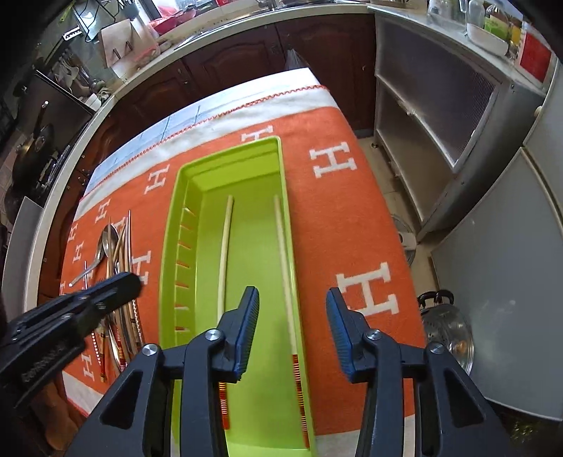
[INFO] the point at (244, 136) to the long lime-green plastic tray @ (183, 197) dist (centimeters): 12.7
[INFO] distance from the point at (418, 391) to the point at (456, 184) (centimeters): 59.6
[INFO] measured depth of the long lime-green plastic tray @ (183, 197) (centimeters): 21.7
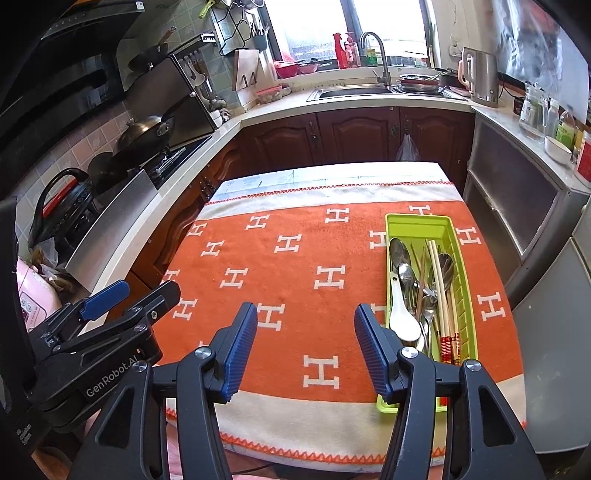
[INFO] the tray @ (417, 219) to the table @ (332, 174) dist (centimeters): 29.2
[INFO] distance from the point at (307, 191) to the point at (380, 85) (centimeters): 106.7
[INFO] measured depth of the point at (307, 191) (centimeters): 53.2
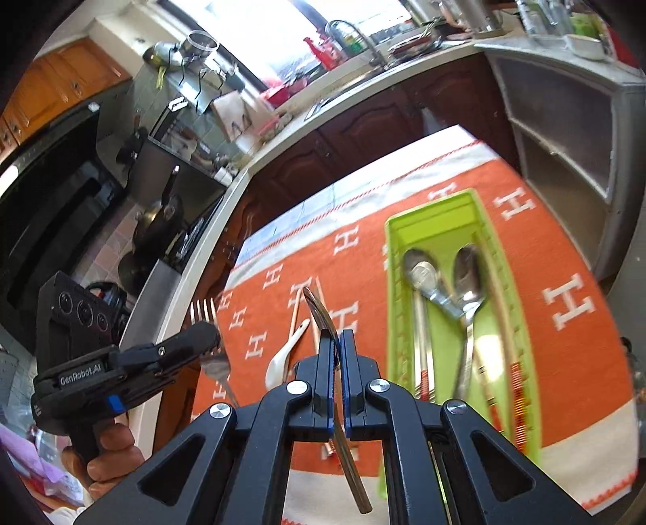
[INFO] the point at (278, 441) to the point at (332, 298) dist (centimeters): 29.7
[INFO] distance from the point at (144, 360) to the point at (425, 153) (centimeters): 51.9
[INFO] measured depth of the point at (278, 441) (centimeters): 5.6
